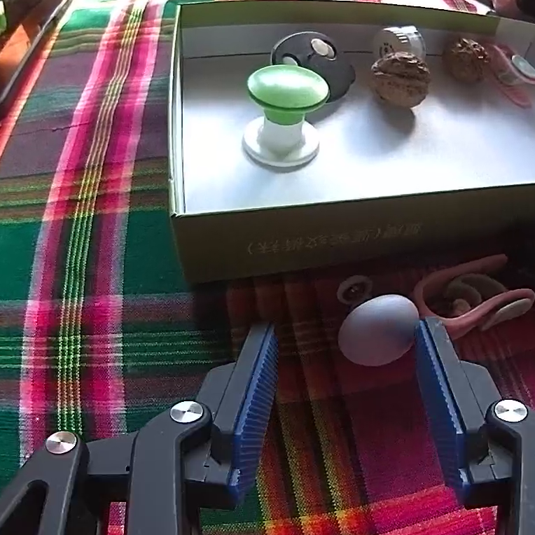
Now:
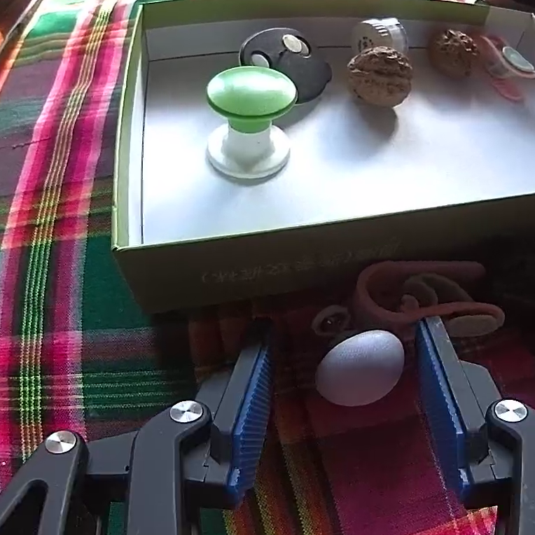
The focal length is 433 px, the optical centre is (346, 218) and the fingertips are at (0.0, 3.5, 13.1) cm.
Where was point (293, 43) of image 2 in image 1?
[321, 47]
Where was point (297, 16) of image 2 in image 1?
[323, 22]
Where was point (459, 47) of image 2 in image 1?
[471, 54]
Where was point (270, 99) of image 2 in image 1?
[304, 94]
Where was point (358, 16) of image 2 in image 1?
[379, 24]
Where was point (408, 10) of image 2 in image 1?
[425, 19]
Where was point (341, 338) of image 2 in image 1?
[364, 302]
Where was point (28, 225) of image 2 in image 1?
[70, 199]
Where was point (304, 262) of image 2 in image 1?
[339, 237]
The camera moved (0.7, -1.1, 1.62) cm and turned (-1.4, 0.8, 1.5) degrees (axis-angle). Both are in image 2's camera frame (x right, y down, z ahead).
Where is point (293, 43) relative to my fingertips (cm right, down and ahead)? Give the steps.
Same point in image 1: (321, 47)
Lens distortion: too large to triangulate
Depth by eye ~ 18.1 cm
Right of the camera ~ -2.4 cm
Down from the camera ~ -7.8 cm
Offset = (right, down, depth) - fingertips = (-2.4, -7.8, 18.1) - (0.0, 3.5, 13.1) = (-2.4, -11.3, 5.0) cm
Between the fingers? no
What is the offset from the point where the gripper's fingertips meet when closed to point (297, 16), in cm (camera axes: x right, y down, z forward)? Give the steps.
Same point in image 1: (323, 22)
Lens distortion: too large to triangulate
Depth by eye ~ 20.8 cm
Right of the camera ~ -2.5 cm
Down from the camera ~ -10.6 cm
Offset = (right, down, depth) - fingertips = (-2.5, -10.6, 20.8) - (0.0, 3.5, 13.1) = (-2.5, -14.1, 7.7) cm
Between the fingers? no
